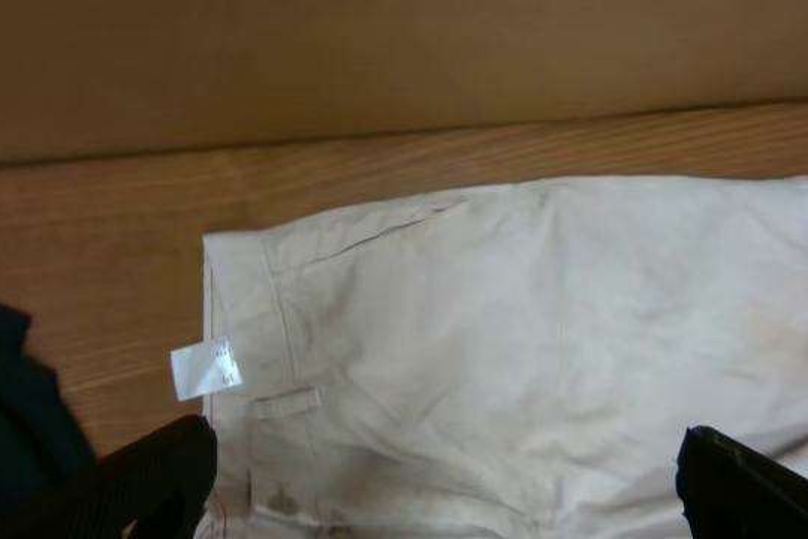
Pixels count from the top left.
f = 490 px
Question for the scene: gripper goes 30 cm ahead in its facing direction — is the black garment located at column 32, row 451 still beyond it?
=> no
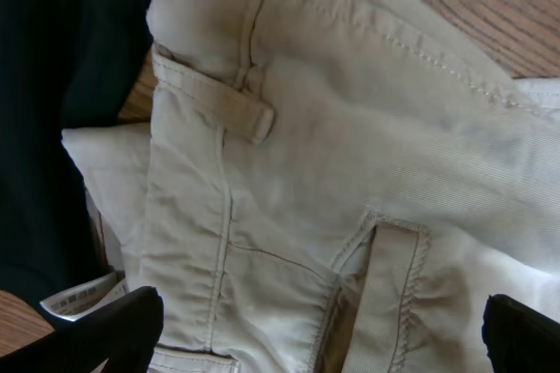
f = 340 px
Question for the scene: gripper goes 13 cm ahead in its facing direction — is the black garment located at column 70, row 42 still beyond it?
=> no
